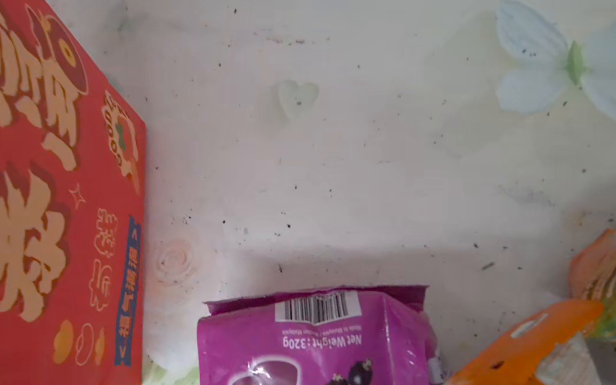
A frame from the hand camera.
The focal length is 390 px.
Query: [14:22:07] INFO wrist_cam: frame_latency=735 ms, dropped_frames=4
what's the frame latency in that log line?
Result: 735 ms
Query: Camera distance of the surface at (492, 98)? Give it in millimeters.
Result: 314 mm
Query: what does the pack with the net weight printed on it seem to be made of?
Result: It looks like a glossy flexible plastic film.
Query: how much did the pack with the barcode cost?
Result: can't tell from the photo
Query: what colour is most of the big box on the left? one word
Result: Red
